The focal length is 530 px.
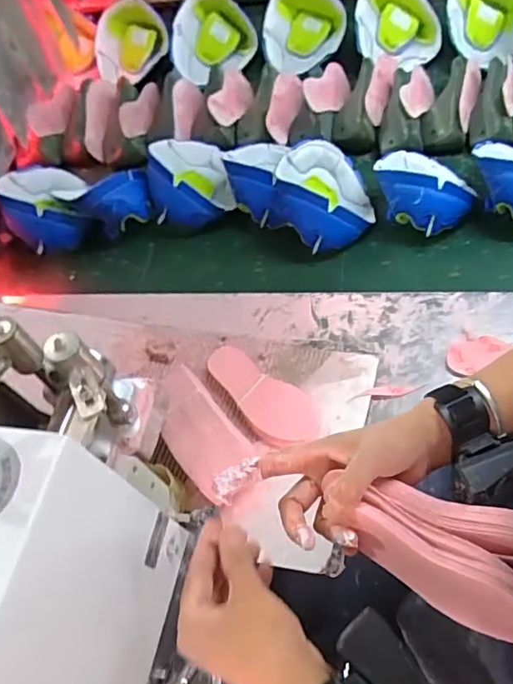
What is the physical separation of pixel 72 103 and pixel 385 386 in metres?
0.854

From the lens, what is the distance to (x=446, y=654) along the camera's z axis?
0.433 meters

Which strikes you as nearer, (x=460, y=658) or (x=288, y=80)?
(x=460, y=658)

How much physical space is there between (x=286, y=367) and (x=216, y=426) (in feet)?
0.443

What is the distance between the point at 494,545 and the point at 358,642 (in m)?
0.137

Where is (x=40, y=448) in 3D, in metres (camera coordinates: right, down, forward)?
(-0.133, 0.076, 0.364)

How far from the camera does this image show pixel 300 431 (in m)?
0.623

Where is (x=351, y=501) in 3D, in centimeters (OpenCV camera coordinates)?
(6.7, 11.3, 34.5)

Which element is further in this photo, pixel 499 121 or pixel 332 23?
pixel 332 23

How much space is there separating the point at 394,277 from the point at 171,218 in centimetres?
36.7

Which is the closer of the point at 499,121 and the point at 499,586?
the point at 499,586

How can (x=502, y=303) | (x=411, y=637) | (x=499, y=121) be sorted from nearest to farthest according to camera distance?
(x=411, y=637) < (x=502, y=303) < (x=499, y=121)

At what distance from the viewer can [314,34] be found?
1203 mm

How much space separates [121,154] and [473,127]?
1.969ft

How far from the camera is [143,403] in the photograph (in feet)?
1.870

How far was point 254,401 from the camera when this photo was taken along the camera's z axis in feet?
2.163

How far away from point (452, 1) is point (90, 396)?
1.020 metres

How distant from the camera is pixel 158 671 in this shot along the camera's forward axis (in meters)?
0.456

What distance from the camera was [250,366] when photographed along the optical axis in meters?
0.699

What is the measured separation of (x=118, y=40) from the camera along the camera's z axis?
4.315ft

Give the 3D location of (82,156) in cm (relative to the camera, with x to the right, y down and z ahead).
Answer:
(-28.5, -29.2, 115.4)

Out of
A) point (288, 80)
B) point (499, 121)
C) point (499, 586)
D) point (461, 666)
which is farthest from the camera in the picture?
point (288, 80)

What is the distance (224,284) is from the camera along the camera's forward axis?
863 millimetres
